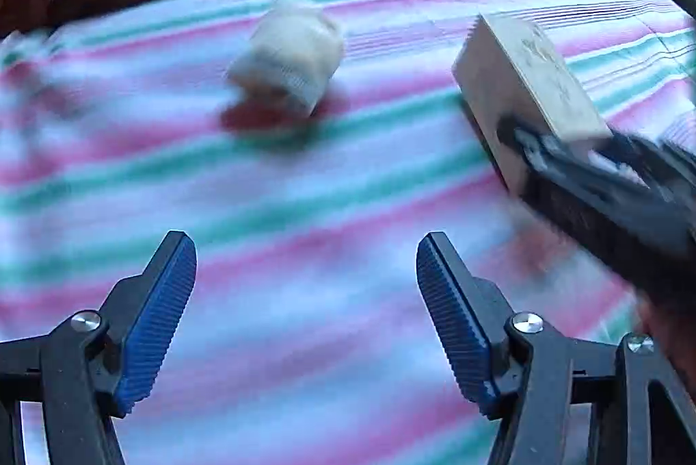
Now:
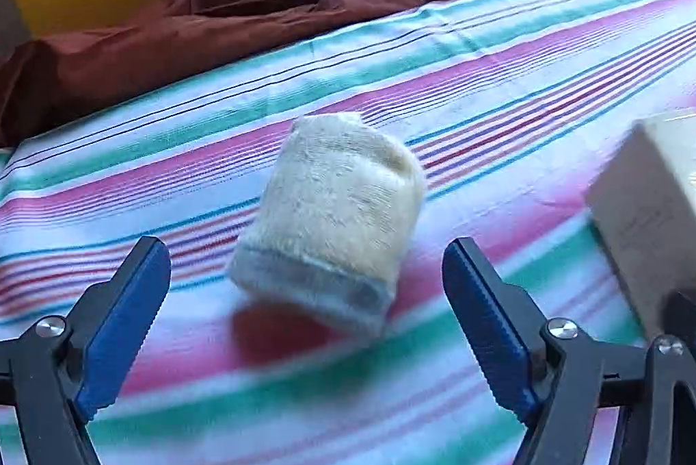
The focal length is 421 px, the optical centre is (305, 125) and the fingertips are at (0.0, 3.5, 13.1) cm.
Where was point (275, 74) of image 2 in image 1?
out of view
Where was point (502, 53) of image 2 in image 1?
out of view
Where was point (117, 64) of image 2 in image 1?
out of view
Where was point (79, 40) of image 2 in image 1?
out of view
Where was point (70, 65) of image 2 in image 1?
out of view
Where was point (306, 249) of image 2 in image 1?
[276, 56]
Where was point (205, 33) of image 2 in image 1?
out of view
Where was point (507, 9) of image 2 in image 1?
out of view
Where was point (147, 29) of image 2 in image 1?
out of view
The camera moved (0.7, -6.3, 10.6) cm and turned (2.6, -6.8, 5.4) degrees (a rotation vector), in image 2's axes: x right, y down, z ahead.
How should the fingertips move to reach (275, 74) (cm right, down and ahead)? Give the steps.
In image 1: out of view, so can't triangulate
Depth by eye ≈ 23.4 cm
Right of the camera = (x − centre x) × depth / focal length = (275 − 305) × 23.4 / 421 = -1.7 cm
Down from the camera = (y − centre y) × depth / focal length = (74 − 125) × 23.4 / 421 = -2.8 cm
From the fingertips = (right, down, depth) − fingertips = (-1.7, -2.8, 23.4) − (0.0, 3.5, 13.1) = (-1.7, -6.3, 10.3) cm
If I closed now, would that point be between the fingertips? no
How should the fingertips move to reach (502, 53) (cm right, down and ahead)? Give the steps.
In image 1: out of view, so can't triangulate
Depth by eye ≈ 23.5 cm
Right of the camera ≈ 12.1 cm
Down from the camera ≈ -4.4 cm
From the fingertips = (right, down, depth) − fingertips = (12.1, -4.4, 23.5) − (0.0, 3.5, 13.1) = (12.1, -7.9, 10.4) cm
If I closed now, would that point be between the fingertips? no
